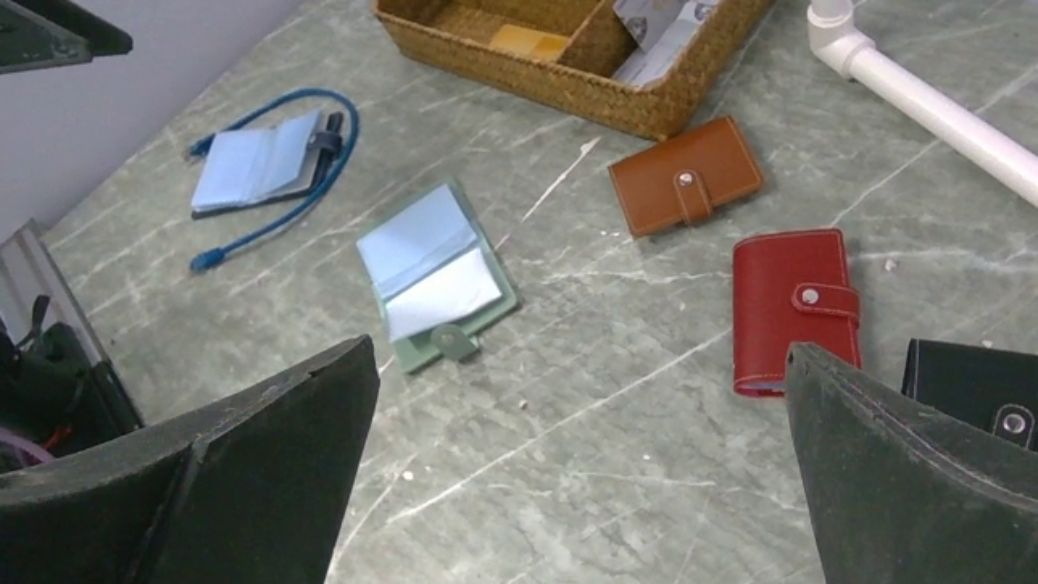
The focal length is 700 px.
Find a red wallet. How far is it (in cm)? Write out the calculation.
Location: (793, 294)
Edge pixels: (733, 314), (857, 311)
Span in pixels = sqrt((857 - 733)^2 + (314 - 311)^2) = 124 px
Real span: about 7.7 cm
Distance = focal length * real span / span in pixels = 700 * 7.7 / 124 = 43.5 cm
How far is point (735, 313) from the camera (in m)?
0.461
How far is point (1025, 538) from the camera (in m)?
0.064
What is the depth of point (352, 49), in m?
0.778
